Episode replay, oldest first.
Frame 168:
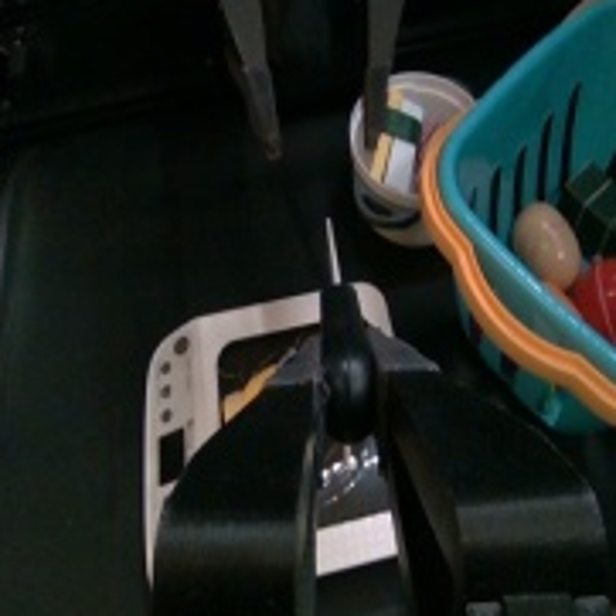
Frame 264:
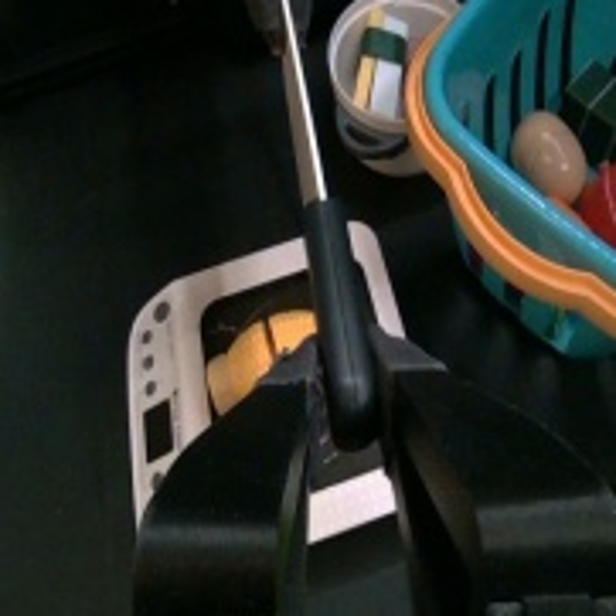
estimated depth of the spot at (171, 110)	19 inches
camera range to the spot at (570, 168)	14 inches
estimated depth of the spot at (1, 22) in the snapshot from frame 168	25 inches
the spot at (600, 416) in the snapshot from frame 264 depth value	13 inches
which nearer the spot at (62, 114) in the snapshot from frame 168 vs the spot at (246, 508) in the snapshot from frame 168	the spot at (246, 508) in the snapshot from frame 168
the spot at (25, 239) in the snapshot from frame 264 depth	17 inches
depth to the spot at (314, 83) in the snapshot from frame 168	20 inches
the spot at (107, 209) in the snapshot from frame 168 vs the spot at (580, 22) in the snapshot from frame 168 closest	the spot at (580, 22) in the snapshot from frame 168
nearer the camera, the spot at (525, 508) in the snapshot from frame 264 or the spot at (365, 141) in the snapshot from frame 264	the spot at (525, 508) in the snapshot from frame 264
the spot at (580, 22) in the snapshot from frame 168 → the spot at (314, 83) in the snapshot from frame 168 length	9 inches
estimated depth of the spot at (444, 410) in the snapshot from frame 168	4 inches
